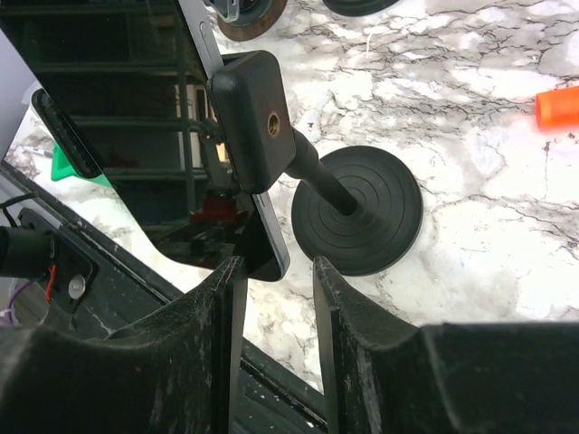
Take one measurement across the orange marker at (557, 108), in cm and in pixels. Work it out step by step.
Real span ≈ 2.6 cm
Edge pixels: (555, 90), (560, 126)
Span in the image = √((560 - 555)² + (126 - 90)²) = 36 px
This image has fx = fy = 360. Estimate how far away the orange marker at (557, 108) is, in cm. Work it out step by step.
Depth = focal length · real span / span in the image = 360 · 2.6 / 36 = 26.0 cm
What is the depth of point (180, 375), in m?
0.066
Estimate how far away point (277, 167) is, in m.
0.106
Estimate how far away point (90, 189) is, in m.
0.474
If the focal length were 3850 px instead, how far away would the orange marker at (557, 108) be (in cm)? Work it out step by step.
Depth = focal length · real span / span in the image = 3850 · 2.6 / 36 = 278.1 cm
